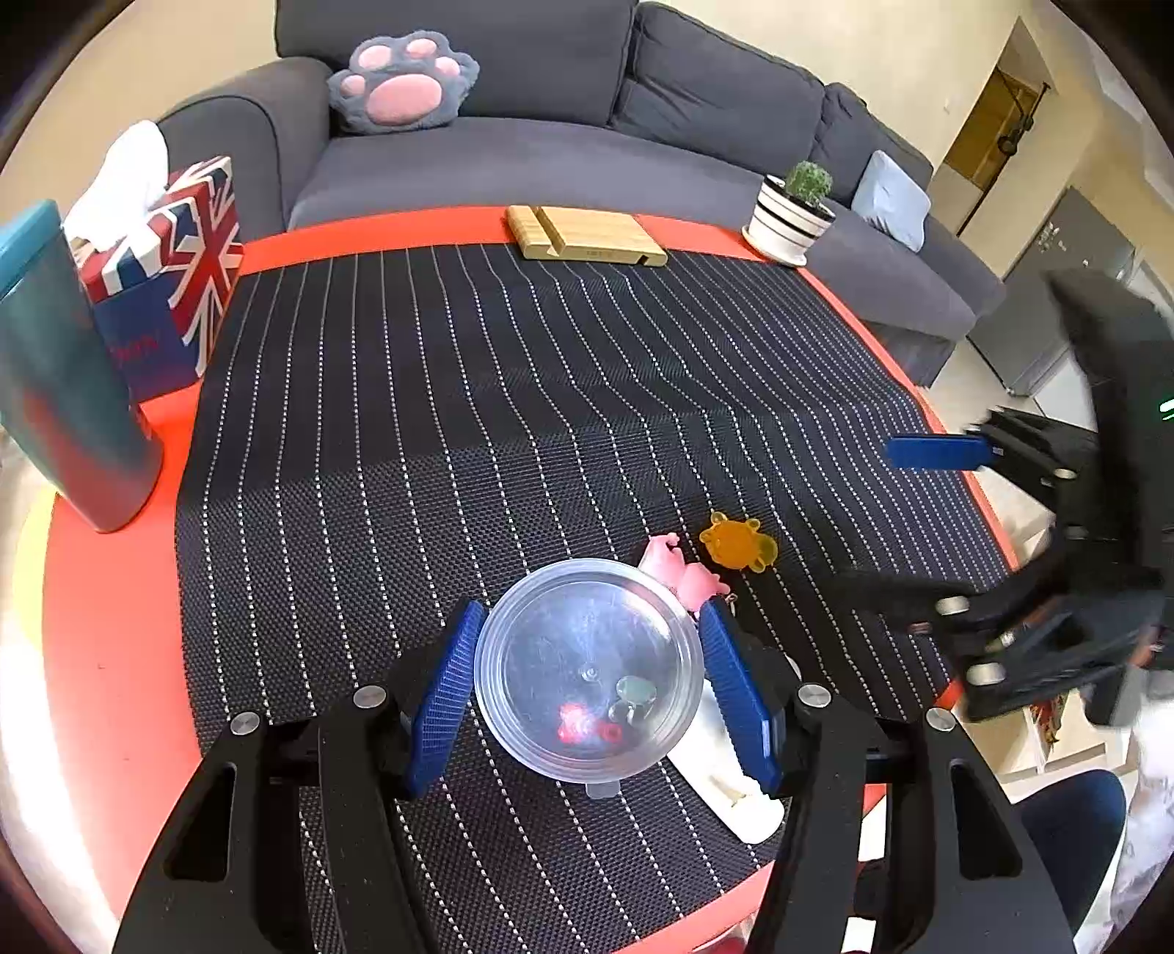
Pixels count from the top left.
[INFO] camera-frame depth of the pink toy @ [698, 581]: 18.9 centimetres
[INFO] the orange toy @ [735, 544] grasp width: 2.4 centimetres
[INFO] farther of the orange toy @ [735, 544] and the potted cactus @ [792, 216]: the potted cactus
